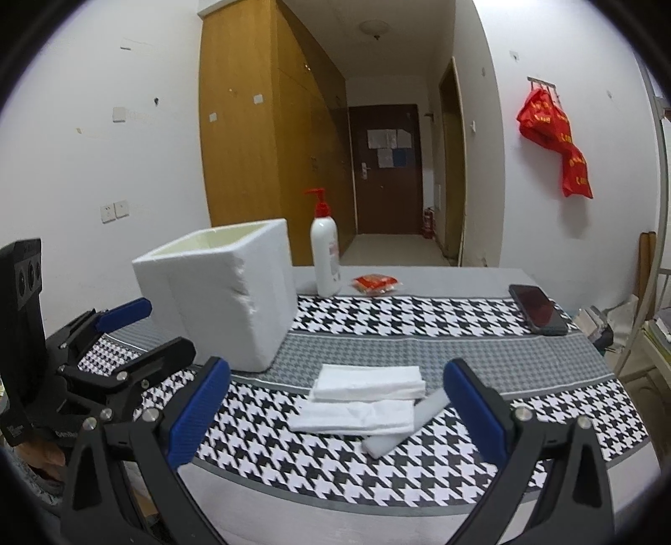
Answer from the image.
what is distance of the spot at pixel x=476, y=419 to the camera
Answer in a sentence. From the viewpoint of this photo, the spot at pixel x=476, y=419 is 73 millimeters away.
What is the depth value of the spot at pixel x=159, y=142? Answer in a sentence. The depth of the spot at pixel x=159, y=142 is 1058 millimeters.
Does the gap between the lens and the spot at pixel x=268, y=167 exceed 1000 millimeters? yes
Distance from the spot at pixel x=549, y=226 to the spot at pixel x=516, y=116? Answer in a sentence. The spot at pixel x=516, y=116 and the spot at pixel x=549, y=226 are 625 millimeters apart.
